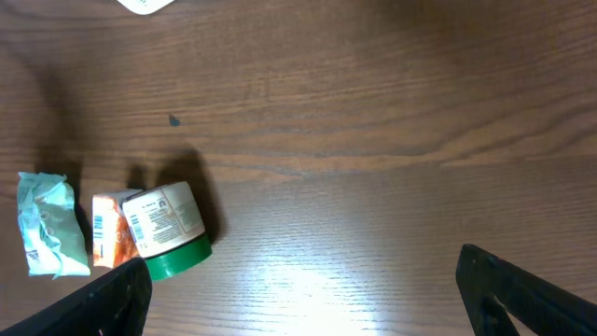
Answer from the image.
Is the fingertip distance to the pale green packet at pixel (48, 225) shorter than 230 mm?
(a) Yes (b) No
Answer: (b)
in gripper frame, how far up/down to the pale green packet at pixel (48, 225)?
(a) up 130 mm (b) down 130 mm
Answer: (b)
